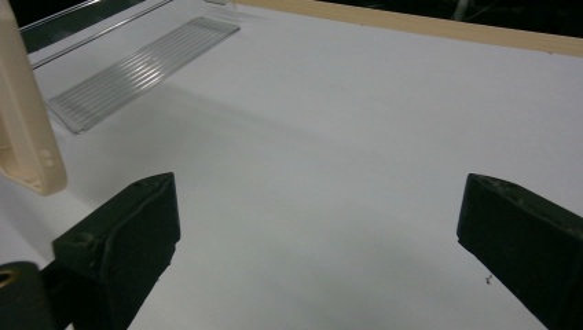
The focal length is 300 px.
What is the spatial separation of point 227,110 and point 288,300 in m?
0.191

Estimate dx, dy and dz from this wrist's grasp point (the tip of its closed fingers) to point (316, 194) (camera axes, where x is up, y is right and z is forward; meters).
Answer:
(-0.015, 0.010, 0.106)

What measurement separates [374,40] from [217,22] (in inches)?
9.04

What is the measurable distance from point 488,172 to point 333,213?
11.7 cm

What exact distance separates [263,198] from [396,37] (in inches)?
10.28

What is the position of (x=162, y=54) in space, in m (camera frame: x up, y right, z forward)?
(0.143, -0.166, 0.387)

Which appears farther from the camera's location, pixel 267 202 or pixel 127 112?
pixel 127 112

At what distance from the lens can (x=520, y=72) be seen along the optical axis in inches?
11.05

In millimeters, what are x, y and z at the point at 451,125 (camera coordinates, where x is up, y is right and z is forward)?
(32, 134, 248)

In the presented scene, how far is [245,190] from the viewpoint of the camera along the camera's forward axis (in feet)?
0.749

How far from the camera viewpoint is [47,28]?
13.72 inches

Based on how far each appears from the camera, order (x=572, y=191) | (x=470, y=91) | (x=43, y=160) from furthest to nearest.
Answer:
(x=470, y=91)
(x=572, y=191)
(x=43, y=160)

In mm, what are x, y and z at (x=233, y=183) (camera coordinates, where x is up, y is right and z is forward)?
(-15, -45, 234)

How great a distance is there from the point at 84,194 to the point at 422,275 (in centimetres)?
25.8

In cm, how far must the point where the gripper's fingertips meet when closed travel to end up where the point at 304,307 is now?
9.3

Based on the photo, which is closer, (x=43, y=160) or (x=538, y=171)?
(x=43, y=160)

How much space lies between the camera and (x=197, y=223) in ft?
0.699

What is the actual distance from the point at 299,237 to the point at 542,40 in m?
0.387

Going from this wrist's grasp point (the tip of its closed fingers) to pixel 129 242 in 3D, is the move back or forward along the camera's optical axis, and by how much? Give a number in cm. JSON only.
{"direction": "back", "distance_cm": 4.8}

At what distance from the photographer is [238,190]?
0.751 feet

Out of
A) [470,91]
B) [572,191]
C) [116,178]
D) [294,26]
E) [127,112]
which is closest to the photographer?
[572,191]

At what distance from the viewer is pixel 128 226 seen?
0.209ft

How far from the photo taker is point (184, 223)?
0.703 ft

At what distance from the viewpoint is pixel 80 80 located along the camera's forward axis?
1.194ft

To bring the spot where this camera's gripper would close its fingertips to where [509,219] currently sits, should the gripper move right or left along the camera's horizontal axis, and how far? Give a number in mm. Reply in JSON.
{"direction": "right", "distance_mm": 46}

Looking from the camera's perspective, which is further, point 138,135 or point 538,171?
point 138,135

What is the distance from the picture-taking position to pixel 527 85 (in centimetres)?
26.8
